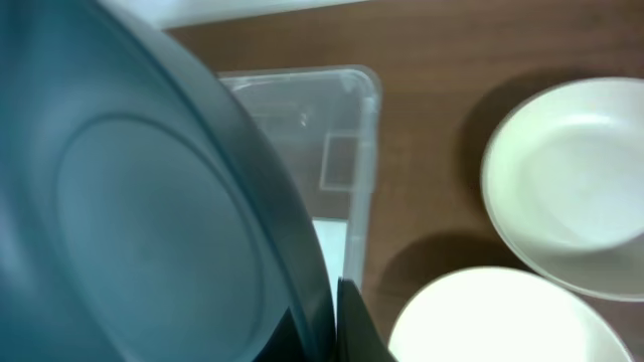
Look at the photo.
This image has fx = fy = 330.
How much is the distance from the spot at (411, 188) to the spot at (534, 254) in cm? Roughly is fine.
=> 14
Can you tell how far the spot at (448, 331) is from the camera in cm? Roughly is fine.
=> 35
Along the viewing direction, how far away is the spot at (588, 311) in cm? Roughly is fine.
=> 28
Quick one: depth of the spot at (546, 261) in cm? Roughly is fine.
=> 33
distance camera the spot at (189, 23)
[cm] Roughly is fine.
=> 57
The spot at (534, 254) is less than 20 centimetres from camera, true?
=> No
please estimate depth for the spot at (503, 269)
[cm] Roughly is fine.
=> 30
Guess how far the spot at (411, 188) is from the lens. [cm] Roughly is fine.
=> 39
